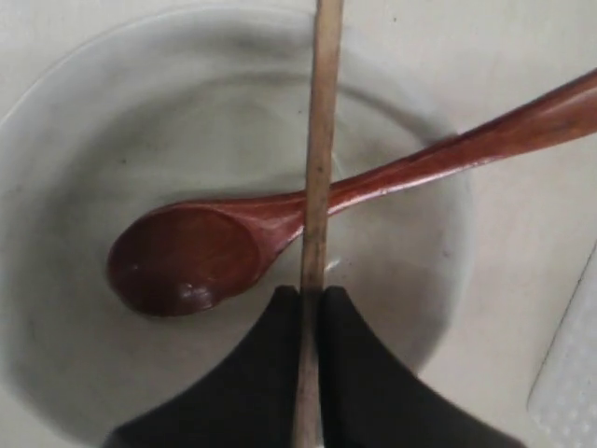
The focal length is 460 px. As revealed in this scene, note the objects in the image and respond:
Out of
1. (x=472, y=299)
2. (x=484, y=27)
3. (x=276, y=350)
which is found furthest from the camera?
(x=472, y=299)

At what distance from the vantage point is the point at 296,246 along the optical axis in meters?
0.17

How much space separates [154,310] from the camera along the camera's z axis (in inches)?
5.97

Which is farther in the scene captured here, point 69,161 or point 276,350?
point 69,161

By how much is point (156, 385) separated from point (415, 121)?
10.9 cm

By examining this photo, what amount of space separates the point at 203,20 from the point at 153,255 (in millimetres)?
73

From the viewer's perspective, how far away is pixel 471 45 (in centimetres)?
17.1

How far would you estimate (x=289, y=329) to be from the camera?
9.2cm

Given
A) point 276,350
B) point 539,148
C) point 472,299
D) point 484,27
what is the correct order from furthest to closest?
point 472,299, point 484,27, point 539,148, point 276,350

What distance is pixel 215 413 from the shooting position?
0.200 ft

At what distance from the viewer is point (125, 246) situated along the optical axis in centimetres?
14.4

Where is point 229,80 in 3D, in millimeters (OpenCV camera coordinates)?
(-22, -41, 149)

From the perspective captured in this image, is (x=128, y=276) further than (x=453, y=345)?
No

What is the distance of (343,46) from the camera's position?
15.9cm

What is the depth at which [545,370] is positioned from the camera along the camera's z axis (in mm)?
233

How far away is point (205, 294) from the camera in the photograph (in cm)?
14.8

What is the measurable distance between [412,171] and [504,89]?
84mm

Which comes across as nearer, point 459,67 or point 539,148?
point 539,148

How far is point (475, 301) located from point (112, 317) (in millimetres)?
152

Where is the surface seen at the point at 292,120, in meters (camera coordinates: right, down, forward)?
(-0.002, -0.030, 0.162)

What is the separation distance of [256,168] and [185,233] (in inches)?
1.46

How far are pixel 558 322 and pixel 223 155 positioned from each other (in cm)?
18.1

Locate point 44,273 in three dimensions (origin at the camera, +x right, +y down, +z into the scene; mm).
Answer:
(-67, 18, 123)
